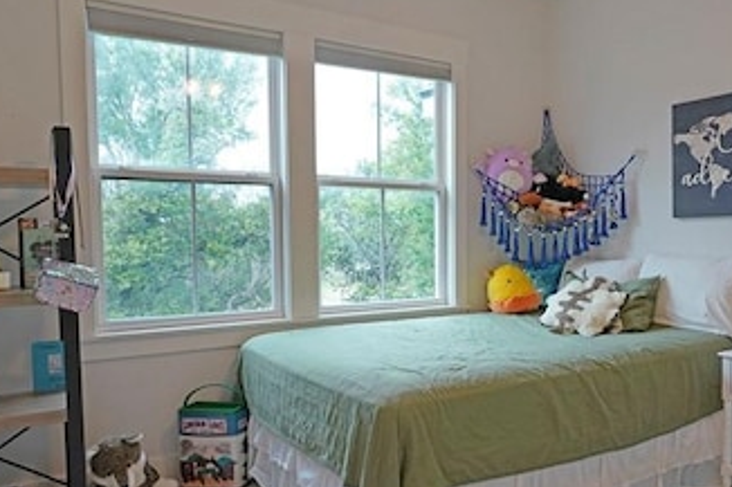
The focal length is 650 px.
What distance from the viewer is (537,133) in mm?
4198

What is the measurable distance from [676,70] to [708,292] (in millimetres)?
1238

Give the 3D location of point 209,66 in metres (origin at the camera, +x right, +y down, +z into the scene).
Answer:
(-0.72, -0.84, 3.34)

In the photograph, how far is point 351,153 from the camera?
3662 millimetres

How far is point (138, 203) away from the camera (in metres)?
3.21

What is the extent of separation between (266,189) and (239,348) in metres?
0.81

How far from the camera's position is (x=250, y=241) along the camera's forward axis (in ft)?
11.2

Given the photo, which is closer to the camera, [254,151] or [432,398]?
[432,398]

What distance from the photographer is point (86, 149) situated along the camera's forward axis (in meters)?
3.05

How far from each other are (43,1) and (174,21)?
50 cm

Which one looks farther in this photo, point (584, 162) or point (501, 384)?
point (584, 162)

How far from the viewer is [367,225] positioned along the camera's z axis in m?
3.73

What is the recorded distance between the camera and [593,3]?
3.85 m

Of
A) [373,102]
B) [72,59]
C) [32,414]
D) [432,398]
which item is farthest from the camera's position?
[373,102]

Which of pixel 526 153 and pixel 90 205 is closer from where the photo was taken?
pixel 90 205

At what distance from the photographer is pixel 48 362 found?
2781mm

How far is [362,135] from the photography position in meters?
3.71

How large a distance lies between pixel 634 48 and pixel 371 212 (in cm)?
176

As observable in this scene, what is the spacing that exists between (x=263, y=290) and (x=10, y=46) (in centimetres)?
146

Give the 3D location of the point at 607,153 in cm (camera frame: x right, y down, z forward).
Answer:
(146, -54, 377)

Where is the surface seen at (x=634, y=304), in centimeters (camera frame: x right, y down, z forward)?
(130, 29, 298)

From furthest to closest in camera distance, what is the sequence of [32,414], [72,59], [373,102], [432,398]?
[373,102] > [72,59] > [32,414] > [432,398]

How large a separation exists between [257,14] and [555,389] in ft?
7.51
